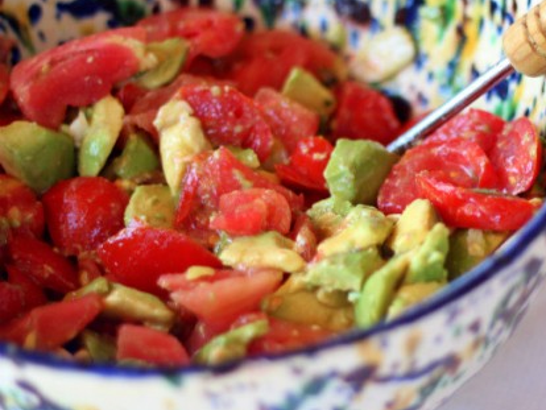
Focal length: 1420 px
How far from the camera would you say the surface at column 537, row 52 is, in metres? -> 0.442 metres
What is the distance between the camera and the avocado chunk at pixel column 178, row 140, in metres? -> 0.485 metres
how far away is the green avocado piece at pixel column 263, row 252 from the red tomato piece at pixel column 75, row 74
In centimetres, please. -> 10.9 centimetres
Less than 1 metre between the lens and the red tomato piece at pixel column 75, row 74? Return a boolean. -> True
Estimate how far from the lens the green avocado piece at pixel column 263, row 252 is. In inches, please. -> 17.3 inches
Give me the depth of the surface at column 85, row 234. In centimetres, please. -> 47.6 centimetres
